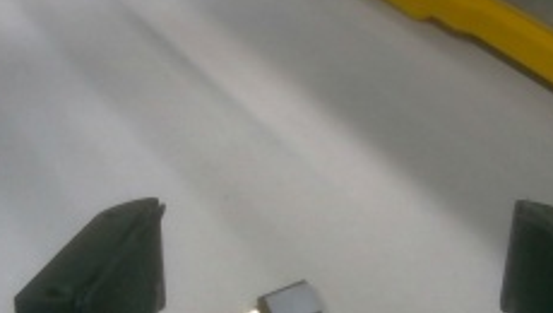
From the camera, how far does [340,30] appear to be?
0.281 meters

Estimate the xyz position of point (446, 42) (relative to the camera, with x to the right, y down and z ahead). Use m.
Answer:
(0.089, -0.059, 0.276)

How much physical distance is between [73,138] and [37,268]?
0.064m

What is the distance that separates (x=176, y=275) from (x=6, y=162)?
9.4 centimetres

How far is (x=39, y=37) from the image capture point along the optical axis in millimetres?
277

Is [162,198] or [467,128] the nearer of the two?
[162,198]

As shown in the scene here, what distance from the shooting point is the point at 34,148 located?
0.751ft

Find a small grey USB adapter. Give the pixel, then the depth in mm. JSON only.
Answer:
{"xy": [287, 309], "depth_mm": 177}

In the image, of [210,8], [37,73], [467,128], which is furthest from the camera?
[210,8]

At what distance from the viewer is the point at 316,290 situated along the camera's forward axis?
187 millimetres

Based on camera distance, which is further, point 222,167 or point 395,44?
point 395,44

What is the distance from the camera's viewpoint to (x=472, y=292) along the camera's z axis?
0.614 ft

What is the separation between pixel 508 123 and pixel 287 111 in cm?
10.2

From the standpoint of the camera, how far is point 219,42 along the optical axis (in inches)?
10.84

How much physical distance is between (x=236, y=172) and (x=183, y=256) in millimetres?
44

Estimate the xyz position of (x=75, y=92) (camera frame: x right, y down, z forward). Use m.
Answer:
(-0.095, -0.030, 0.251)

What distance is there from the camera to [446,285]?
0.189 meters

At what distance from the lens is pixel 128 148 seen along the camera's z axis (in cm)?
22.9
